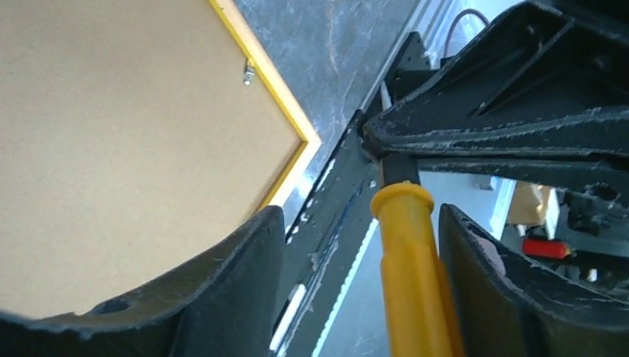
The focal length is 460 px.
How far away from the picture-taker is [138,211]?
0.35 meters

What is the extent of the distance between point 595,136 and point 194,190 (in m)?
0.31

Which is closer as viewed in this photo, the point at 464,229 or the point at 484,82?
the point at 464,229

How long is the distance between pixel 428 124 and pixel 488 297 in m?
0.08

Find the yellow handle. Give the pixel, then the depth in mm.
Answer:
[408,281], 115 mm

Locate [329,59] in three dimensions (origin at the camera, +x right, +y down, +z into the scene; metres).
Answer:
(0.017, -0.132, 0.506)

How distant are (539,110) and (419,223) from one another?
0.195 feet

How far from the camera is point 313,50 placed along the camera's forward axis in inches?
19.06

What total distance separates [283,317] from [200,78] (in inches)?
9.86

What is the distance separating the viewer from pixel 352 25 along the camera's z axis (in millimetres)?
534

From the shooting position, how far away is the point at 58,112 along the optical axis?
29.9 centimetres

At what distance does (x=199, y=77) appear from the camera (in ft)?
1.23

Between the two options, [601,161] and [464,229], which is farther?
[601,161]

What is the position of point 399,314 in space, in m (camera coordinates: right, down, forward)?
(0.021, 0.032, 0.110)

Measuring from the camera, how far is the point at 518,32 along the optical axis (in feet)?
0.54

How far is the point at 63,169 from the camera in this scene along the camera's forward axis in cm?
30.5

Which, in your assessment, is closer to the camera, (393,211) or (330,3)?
(393,211)

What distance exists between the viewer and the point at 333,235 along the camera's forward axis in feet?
1.75
